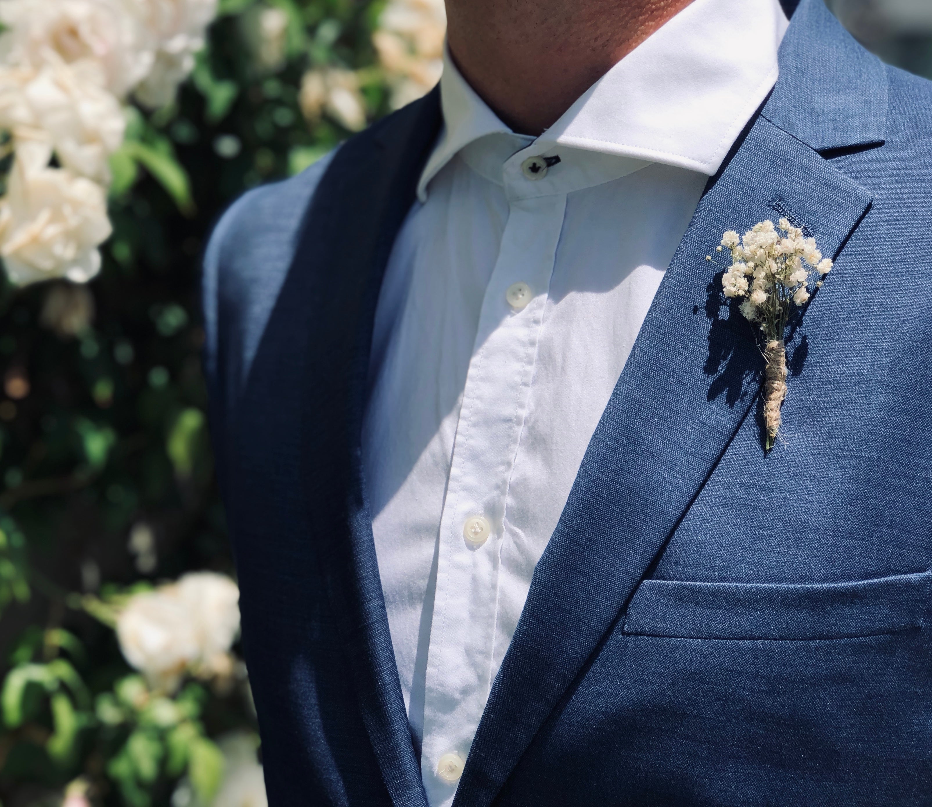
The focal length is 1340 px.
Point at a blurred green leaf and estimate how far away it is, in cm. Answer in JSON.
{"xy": [164, 172], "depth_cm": 79.9}
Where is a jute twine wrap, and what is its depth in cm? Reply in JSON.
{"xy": [773, 384], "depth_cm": 50.7}
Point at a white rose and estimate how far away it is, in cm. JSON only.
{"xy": [181, 629], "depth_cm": 80.6}
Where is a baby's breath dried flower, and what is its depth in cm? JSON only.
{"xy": [772, 295], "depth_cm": 50.5}
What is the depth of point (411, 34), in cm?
92.9
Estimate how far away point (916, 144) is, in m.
0.525
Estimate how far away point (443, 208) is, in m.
0.608
